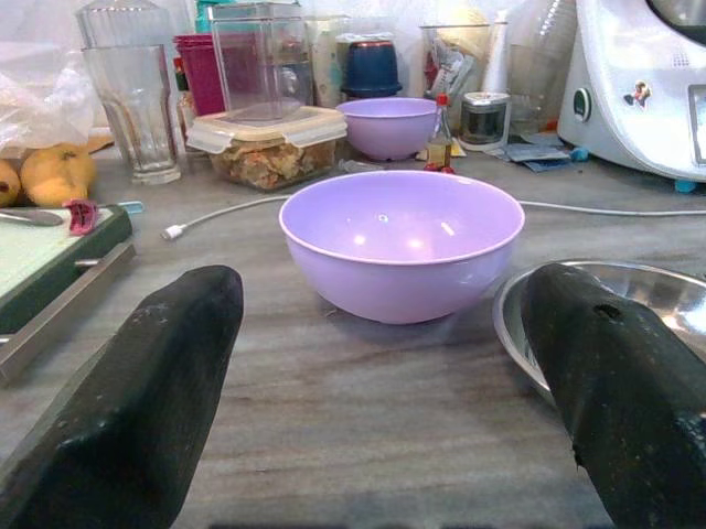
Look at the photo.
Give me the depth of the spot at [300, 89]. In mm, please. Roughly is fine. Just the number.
568
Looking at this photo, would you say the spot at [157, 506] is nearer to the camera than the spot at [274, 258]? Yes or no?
yes
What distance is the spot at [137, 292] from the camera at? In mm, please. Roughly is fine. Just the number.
309
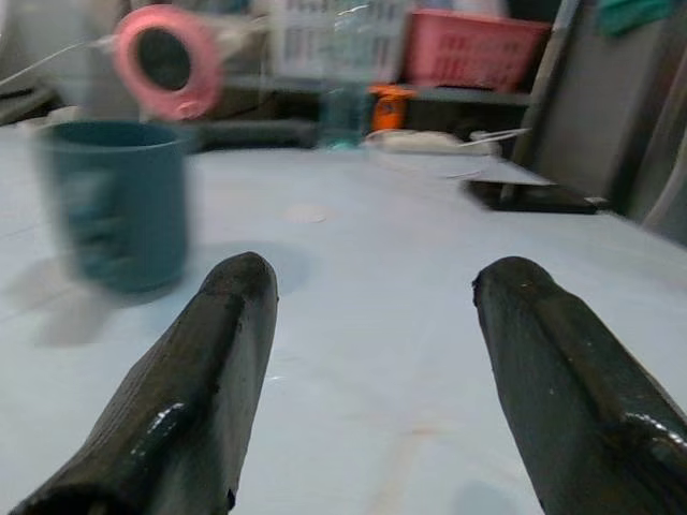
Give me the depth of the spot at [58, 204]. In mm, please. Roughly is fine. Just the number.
221
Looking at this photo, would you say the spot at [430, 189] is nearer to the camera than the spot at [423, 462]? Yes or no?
no
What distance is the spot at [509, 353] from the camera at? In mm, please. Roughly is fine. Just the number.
84
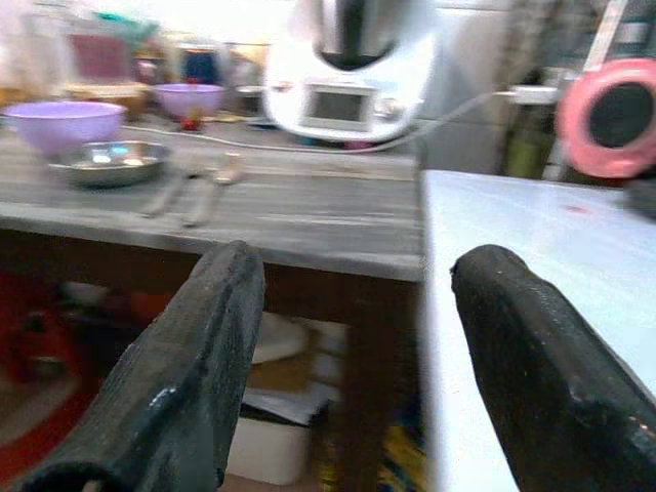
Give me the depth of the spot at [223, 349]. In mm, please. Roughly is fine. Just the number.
67
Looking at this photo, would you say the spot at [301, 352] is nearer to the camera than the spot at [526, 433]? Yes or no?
no
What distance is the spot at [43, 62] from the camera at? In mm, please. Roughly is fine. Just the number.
837
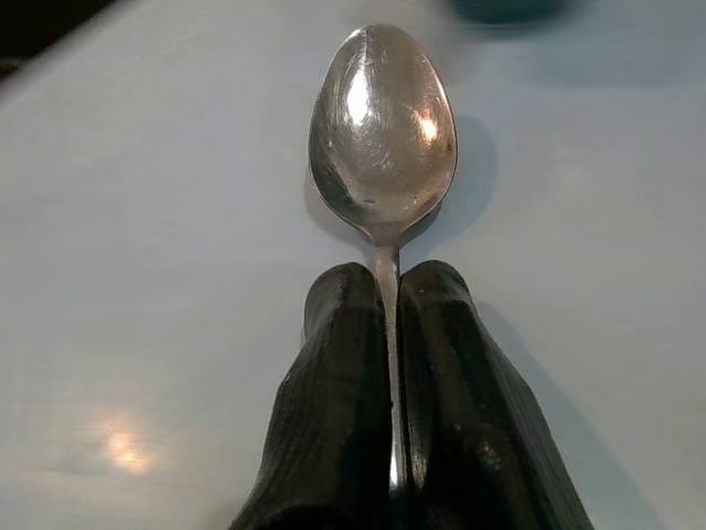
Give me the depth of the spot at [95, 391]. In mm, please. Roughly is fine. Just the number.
106
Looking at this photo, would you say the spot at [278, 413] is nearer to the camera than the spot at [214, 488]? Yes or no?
yes
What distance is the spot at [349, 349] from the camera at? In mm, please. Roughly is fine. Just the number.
67
